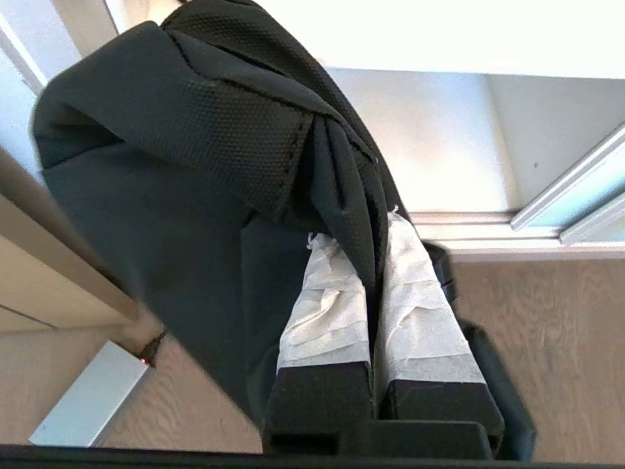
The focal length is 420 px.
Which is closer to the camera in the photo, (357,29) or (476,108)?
(357,29)

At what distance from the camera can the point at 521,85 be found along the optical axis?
3.392 ft

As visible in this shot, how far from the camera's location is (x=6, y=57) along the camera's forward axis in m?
0.399

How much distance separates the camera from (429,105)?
115.3 cm

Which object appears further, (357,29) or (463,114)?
(463,114)

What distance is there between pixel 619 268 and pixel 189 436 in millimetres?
1129

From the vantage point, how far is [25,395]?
86.3cm

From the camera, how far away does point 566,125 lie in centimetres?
86.4

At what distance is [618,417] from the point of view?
943 mm

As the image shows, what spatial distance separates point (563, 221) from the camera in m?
0.984

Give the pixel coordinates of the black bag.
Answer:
(178, 195)

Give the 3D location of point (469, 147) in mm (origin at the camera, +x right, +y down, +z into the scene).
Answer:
(413, -229, 1111)

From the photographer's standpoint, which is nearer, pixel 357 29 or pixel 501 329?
pixel 357 29

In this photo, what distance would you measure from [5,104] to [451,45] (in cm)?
54.1

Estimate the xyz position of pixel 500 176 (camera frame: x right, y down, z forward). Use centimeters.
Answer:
(48.6, -14.9, 108.6)

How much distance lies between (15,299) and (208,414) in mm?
417

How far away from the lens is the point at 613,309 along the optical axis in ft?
3.424

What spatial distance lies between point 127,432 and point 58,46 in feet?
2.417
